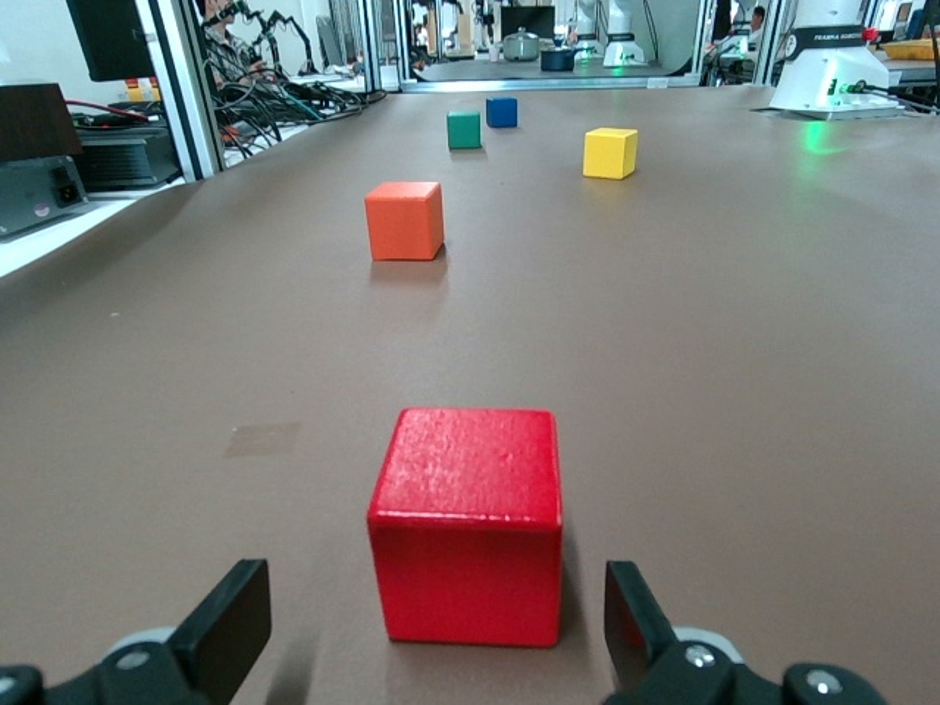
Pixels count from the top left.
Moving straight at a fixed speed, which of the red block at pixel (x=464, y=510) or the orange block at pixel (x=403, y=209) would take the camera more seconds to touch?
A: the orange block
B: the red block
A
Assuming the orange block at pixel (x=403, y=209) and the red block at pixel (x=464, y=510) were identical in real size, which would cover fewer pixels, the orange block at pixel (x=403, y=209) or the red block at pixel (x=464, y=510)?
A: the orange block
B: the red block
A
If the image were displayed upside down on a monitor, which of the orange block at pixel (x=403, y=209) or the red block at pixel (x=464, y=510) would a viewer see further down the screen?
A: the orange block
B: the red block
A
